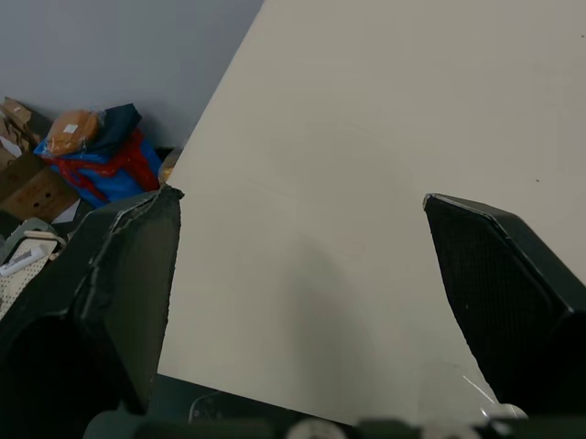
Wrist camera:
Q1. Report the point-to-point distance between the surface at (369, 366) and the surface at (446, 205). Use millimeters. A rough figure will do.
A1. I get 72 mm.

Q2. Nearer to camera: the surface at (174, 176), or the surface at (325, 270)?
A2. The surface at (325, 270), it seems.

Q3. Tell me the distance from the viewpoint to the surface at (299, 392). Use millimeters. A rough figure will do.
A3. That's 136 mm.

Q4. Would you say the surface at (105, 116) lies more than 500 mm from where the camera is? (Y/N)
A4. Y

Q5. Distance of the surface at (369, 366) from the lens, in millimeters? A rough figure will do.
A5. That's 131 mm.

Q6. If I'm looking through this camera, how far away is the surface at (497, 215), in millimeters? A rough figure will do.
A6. Roughly 72 mm.

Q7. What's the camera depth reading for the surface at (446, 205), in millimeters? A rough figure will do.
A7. About 88 mm from the camera.

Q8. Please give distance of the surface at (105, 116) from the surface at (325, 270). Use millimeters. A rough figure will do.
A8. Close to 1037 mm.

